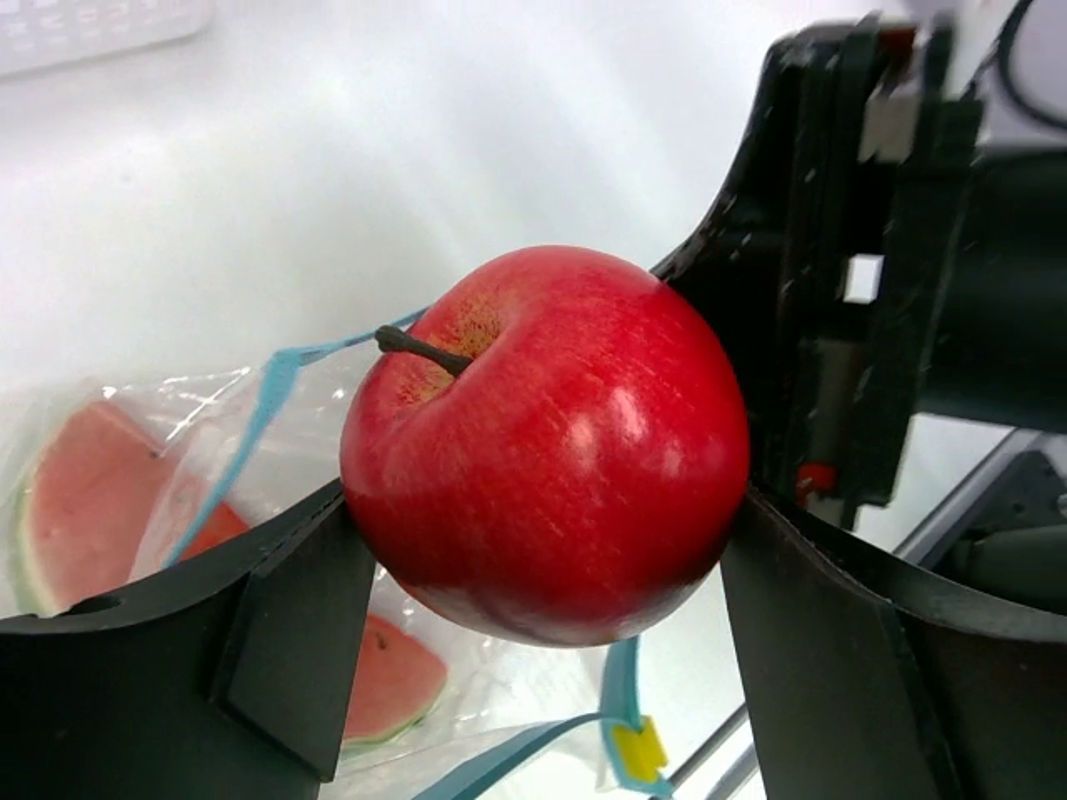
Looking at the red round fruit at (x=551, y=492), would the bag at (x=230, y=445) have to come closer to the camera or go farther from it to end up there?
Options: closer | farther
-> closer
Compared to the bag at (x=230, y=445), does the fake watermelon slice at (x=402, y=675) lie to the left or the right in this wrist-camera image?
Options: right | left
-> right
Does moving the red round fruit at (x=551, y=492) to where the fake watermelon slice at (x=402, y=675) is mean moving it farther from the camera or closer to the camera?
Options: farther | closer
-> farther
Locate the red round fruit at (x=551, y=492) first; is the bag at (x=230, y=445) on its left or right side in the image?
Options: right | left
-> left
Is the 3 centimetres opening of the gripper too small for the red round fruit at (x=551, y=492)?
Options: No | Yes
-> Yes
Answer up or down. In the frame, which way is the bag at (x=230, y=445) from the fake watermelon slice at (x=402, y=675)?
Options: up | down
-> up
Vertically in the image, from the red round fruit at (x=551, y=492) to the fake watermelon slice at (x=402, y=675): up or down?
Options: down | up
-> down
